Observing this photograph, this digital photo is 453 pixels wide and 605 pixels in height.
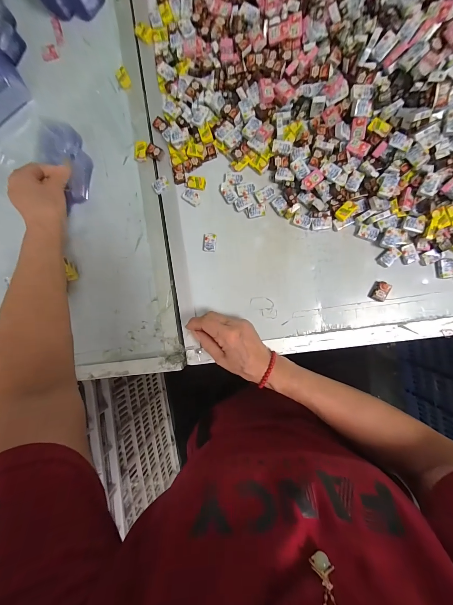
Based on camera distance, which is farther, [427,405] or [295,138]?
[427,405]

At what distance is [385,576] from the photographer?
15.7 centimetres

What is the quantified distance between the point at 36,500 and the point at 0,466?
3.8 centimetres

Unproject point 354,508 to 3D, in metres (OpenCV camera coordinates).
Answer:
(0.101, 0.164, 0.196)

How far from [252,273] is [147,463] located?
2.763ft

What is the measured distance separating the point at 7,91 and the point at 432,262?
69.7 centimetres

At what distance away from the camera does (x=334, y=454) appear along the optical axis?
0.25m

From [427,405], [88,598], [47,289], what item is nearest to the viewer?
[88,598]

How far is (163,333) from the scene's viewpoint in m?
0.40

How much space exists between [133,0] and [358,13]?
341mm

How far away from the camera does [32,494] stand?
0.17 meters

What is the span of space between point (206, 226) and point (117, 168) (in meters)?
0.18

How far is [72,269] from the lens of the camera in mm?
401

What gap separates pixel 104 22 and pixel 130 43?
6.6cm

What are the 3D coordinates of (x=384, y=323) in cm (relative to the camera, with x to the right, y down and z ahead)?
(22.1, 3.0, 35.7)

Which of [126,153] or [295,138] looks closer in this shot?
[295,138]

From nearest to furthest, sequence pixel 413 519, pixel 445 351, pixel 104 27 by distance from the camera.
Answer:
pixel 413 519 < pixel 104 27 < pixel 445 351

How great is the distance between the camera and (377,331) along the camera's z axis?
356 millimetres

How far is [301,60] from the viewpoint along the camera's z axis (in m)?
0.33

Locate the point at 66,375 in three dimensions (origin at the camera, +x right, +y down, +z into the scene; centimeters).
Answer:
(-16.7, 7.6, 25.5)

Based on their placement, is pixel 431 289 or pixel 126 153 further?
pixel 126 153

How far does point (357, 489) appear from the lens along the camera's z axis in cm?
21.2

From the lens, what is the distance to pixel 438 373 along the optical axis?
2.638 feet
